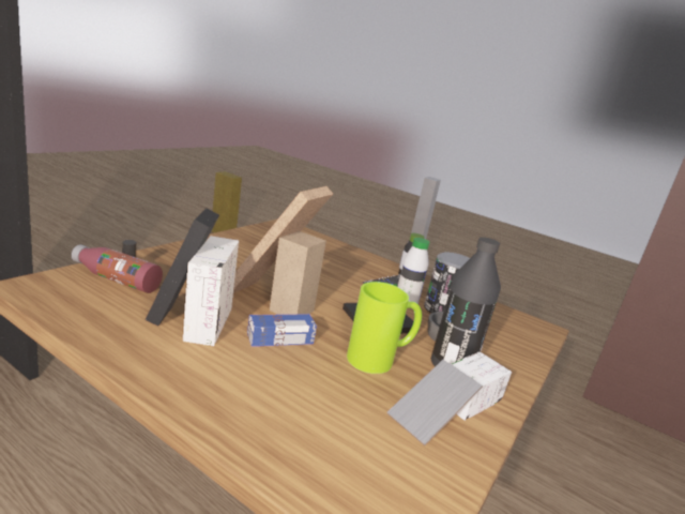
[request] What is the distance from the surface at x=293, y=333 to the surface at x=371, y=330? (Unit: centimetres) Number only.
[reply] 12.3
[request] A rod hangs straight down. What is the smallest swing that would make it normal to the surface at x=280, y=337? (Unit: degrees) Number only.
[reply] 90
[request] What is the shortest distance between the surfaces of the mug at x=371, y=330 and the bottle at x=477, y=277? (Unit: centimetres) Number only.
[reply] 3.1
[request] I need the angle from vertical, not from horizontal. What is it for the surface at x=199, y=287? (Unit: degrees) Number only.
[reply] 0
